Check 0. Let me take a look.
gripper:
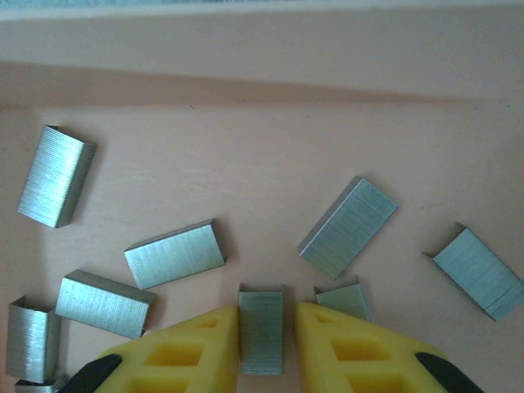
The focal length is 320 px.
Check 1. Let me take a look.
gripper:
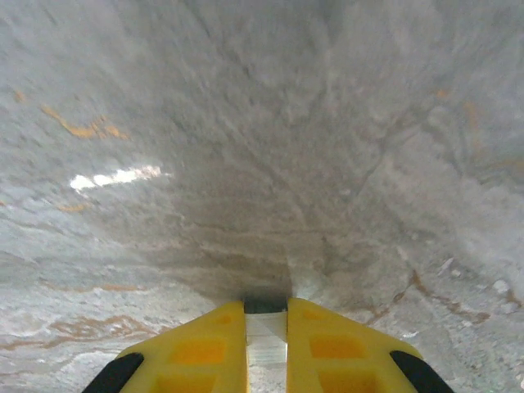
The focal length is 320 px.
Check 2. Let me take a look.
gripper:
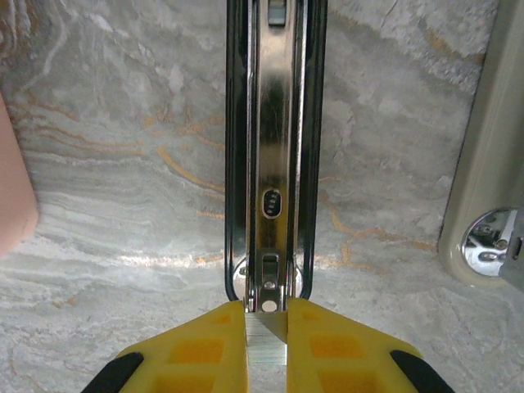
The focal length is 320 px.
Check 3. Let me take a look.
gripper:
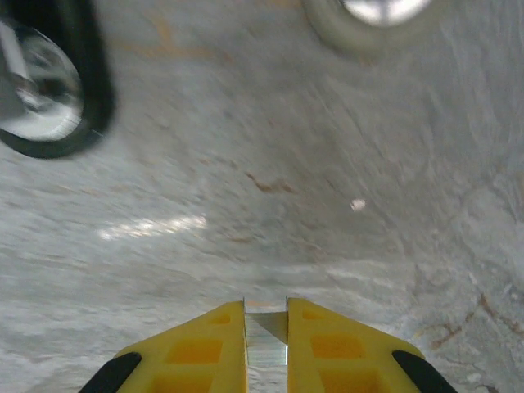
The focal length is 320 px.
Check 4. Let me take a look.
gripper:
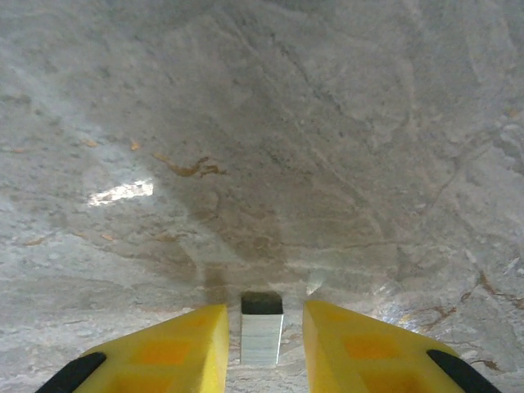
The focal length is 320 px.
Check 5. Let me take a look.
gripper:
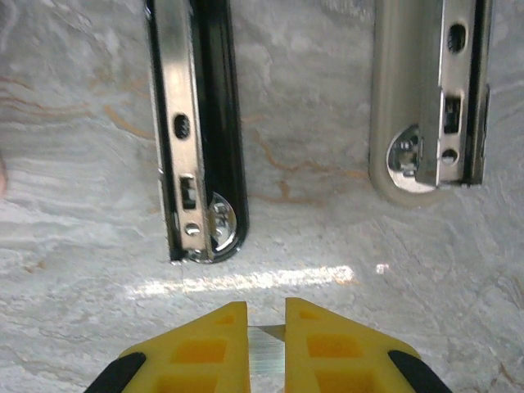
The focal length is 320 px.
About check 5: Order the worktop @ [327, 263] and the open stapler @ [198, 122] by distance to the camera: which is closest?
open stapler
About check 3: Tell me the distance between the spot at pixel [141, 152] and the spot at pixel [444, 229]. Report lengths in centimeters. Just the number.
10.1
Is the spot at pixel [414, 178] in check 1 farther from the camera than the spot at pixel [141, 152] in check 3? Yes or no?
no
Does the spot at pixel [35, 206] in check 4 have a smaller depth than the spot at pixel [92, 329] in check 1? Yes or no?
yes
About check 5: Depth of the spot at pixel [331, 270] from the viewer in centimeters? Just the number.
15.0
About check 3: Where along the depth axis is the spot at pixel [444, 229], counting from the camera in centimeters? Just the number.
10.5
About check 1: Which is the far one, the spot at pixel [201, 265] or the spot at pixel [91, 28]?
spot at pixel [201, 265]
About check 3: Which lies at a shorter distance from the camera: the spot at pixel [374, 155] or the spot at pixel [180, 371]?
spot at pixel [180, 371]
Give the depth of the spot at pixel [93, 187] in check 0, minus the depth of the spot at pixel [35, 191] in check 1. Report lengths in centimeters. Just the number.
2.1
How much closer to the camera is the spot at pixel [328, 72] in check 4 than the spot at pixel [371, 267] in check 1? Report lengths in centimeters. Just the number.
2.4
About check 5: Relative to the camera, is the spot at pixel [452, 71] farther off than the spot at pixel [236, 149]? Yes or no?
no
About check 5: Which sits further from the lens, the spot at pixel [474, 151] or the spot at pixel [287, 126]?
spot at pixel [287, 126]
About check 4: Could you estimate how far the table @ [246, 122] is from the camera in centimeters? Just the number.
6.7
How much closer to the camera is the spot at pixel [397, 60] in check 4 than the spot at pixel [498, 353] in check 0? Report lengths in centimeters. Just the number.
3.4
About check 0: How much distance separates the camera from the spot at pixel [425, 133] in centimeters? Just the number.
8.6
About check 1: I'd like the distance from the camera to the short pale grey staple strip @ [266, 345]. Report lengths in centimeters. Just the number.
9.6
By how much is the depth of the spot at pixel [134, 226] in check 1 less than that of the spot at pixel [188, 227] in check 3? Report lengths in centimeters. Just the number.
2.9
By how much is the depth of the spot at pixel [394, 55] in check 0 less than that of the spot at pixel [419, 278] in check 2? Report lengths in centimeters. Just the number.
5.2
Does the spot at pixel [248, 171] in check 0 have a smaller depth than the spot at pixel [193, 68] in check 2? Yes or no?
yes
